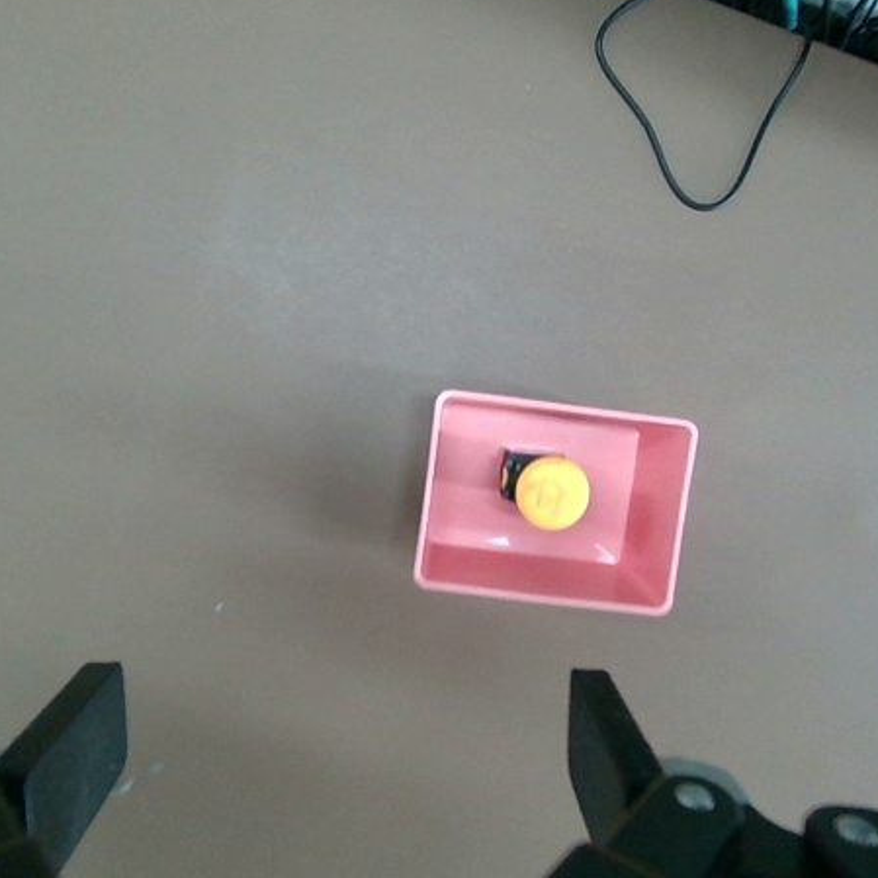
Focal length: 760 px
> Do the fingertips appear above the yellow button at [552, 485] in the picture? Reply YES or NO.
NO.
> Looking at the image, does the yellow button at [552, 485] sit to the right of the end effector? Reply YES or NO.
YES.
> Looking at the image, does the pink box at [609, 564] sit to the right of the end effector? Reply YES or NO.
YES.
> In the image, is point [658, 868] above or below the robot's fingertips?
Below.
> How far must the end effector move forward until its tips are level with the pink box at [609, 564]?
31.0cm.
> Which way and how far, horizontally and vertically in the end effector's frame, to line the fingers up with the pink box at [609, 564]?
14.4cm to the right and 7.4cm down.
